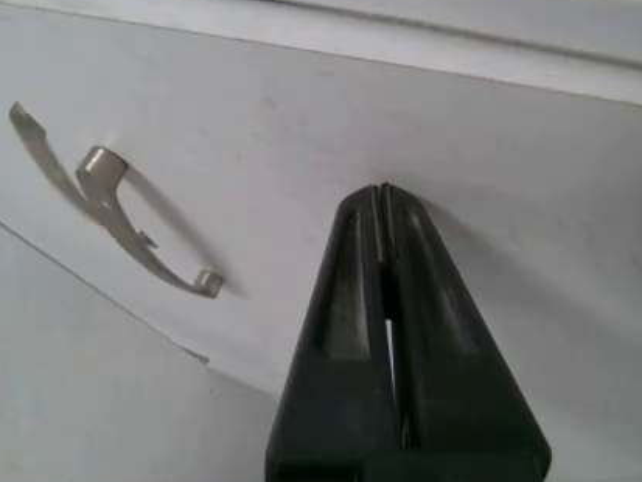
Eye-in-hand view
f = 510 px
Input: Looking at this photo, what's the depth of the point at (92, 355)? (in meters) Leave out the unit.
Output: 1.03
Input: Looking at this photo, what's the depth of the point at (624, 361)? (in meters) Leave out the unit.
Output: 0.17
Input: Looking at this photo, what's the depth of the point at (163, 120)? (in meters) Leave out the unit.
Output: 0.14
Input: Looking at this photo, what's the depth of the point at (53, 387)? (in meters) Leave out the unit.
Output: 1.02
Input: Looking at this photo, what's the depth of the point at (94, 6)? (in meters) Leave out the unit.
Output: 0.12
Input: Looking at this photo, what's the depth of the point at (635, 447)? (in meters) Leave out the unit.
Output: 0.24
